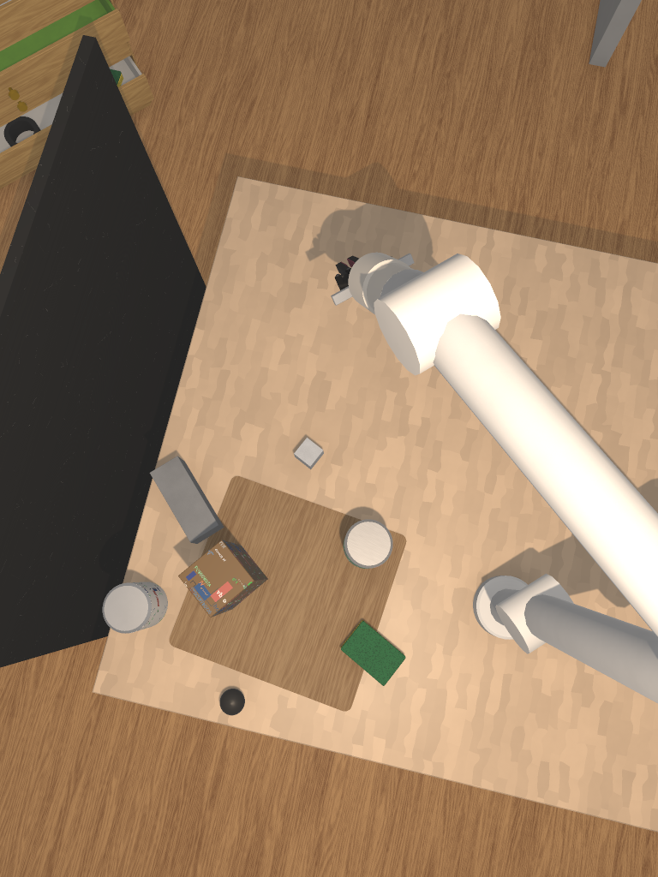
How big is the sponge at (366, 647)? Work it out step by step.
Actual size ≈ 9.1 cm
Edges: (350, 633), (394, 671)
Apparent size = √((394 - 350)² + (671 - 633)²) = 58 px
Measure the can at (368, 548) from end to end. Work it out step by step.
Actual size ≈ 7.3 cm
Edges: (368, 519), (368, 568)
Apparent size = 568 - 519 = 49 px
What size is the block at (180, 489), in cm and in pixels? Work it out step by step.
Actual size ≈ 13.9 cm
Edges: (164, 463), (208, 536)
Apparent size = √((208 - 164)² + (536 - 463)²) = 85 px
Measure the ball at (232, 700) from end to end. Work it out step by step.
Actual size ≈ 3.8 cm
Edges: (232, 689), (232, 714)
Apparent size = 714 - 689 = 25 px
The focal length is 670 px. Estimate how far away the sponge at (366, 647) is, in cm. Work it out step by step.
Distance = focal length · actual size / apparent size = 670 · 9.1 / 58 = 105.1 cm
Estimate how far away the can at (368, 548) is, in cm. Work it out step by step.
Distance = focal length · actual size / apparent size = 670 · 7.3 / 49 = 99.8 cm
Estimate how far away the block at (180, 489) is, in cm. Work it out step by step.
Distance = focal length · actual size / apparent size = 670 · 13.9 / 85 = 109.6 cm
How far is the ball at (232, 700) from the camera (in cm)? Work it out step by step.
Distance = focal length · actual size / apparent size = 670 · 3.8 / 25 = 101.8 cm
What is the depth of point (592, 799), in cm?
105.6
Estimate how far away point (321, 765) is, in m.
1.821
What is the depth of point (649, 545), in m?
0.482
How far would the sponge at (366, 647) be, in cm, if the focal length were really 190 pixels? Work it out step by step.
Distance = focal length · actual size / apparent size = 190 · 9.1 / 58 = 29.8 cm
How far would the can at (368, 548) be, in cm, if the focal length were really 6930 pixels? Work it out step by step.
Distance = focal length · actual size / apparent size = 6930 · 7.3 / 49 = 1032.4 cm
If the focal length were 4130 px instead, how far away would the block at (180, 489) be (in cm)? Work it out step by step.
Distance = focal length · actual size / apparent size = 4130 · 13.9 / 85 = 675.4 cm
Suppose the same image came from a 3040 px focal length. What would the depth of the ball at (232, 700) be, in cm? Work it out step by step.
Distance = focal length · actual size / apparent size = 3040 · 3.8 / 25 = 462.1 cm
